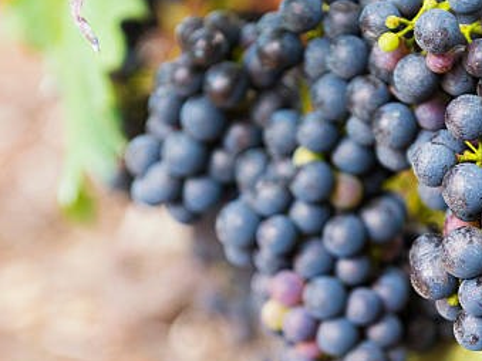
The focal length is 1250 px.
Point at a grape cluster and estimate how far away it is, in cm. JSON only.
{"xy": [195, 122], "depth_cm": 36.5}
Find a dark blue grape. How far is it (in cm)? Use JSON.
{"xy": [431, 267], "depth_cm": 29.3}
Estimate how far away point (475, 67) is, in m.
0.29
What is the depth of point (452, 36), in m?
0.29
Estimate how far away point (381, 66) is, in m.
0.32
